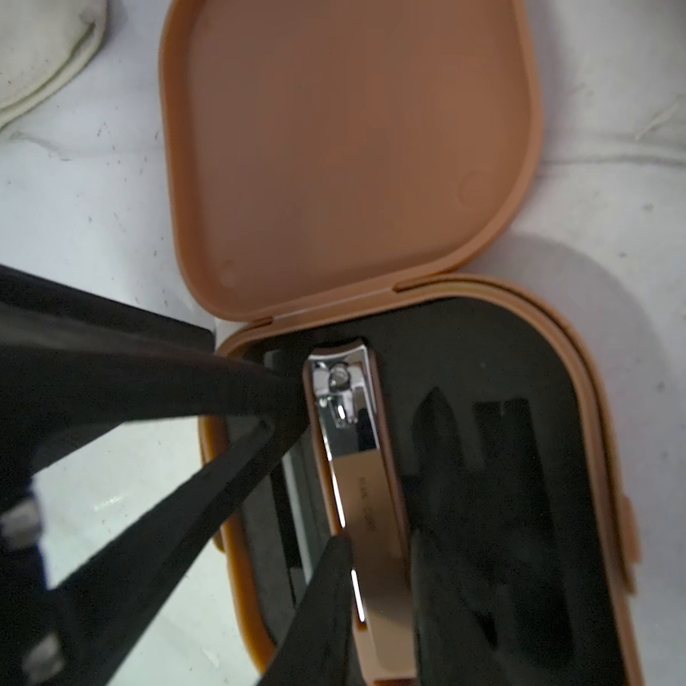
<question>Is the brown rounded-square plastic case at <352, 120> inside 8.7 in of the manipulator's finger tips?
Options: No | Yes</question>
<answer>Yes</answer>
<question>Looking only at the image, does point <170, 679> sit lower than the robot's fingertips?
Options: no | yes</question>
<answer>yes</answer>
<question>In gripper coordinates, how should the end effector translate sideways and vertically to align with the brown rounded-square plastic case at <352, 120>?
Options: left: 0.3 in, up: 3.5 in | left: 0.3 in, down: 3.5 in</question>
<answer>left: 0.3 in, up: 3.5 in</answer>
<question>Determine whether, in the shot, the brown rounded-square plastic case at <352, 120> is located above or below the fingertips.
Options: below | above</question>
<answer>above</answer>
